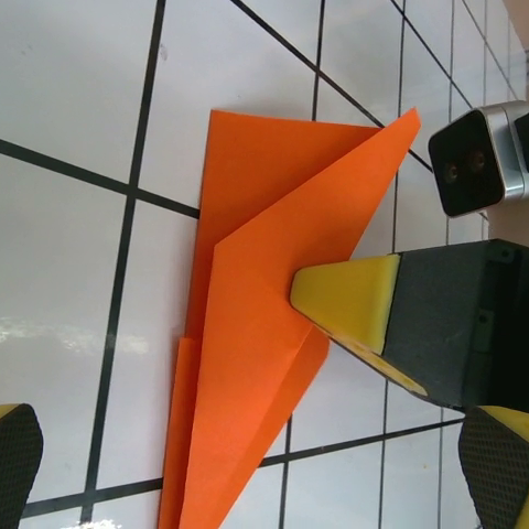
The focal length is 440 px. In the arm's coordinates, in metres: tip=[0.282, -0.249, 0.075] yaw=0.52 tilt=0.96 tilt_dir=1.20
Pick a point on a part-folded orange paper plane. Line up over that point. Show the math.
Part-folded orange paper plane: pixel (227, 407)
Going straight down, the gripper lands at: (94, 385)
Offset right in the picture: about 0.050 m
Offset up in the picture: about -0.014 m
Picture right, in the arm's axes = (cos(yaw), sin(yaw)) = (cos(0.52), sin(0.52)) = (0.868, 0.497)
Picture up, in the arm's axes = (-sin(yaw), cos(yaw)) = (-0.497, 0.868)
Move = offset right * picture right + offset up * picture up = 0.050 * (0.868, 0.497) + (-0.014) * (-0.497, 0.868) = (0.050, 0.013) m
New position = tip + move = (0.282, -0.249) + (0.050, 0.013) = (0.332, -0.236) m
Length of the move = sqrt(0.050^2 + 0.013^2) = 0.052 m
Lined up before the move (within 0.02 m)? 0.052 >= 0.02, so no
